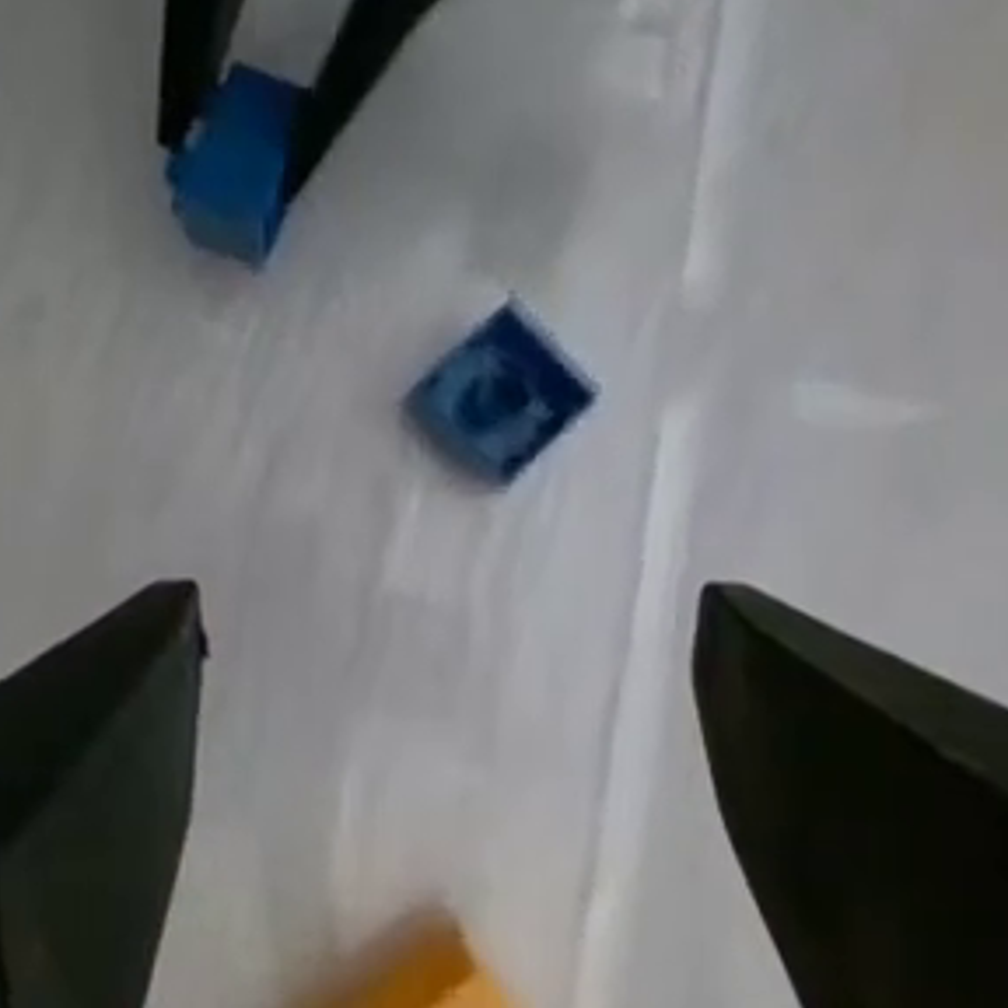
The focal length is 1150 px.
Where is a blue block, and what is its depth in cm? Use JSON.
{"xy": [505, 393], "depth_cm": 27.3}
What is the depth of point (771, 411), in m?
0.297
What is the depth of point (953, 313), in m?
0.303
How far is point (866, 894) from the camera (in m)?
0.080
